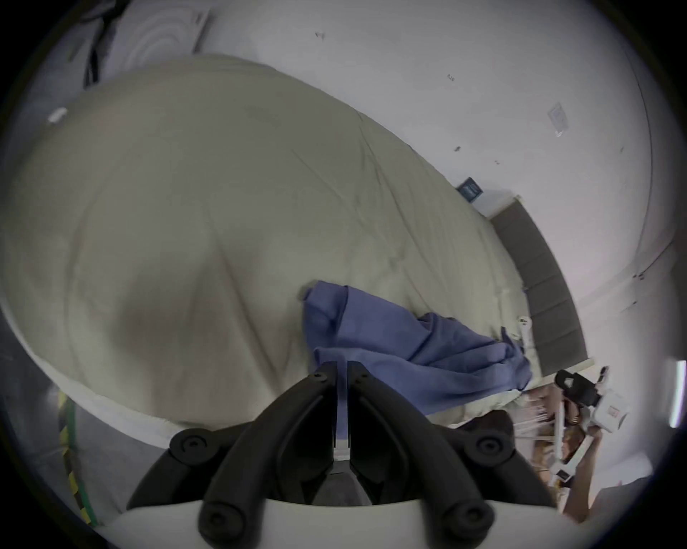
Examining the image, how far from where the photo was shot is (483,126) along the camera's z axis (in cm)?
77.4

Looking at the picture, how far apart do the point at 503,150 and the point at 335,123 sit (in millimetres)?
1191

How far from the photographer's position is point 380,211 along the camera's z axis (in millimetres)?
313

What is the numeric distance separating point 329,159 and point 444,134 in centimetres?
103.9

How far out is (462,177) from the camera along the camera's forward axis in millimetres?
1089

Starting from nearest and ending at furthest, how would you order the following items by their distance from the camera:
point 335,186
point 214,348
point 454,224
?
1. point 214,348
2. point 335,186
3. point 454,224

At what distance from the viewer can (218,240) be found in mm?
143

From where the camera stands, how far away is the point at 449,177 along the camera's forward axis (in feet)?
3.641

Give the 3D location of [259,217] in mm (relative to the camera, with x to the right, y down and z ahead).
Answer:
(-79, -54, 176)

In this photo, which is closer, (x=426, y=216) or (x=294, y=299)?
(x=294, y=299)

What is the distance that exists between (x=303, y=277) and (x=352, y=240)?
88mm

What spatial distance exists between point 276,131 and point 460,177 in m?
1.275

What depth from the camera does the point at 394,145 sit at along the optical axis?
2.078 feet

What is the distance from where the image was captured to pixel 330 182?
26.5 cm

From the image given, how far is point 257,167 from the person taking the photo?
0.200 meters

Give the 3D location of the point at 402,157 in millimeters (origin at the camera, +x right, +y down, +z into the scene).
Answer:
(196, -400, 595)

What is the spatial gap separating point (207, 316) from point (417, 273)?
0.278 meters

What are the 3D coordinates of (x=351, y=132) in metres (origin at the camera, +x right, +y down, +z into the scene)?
(0.020, -0.353, 0.424)

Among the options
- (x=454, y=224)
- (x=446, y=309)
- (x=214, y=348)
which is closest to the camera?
(x=214, y=348)

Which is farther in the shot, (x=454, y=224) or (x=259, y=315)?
(x=454, y=224)

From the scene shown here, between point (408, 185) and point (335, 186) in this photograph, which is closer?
point (335, 186)

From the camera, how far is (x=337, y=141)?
1.137ft

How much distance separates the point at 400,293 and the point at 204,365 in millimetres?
222
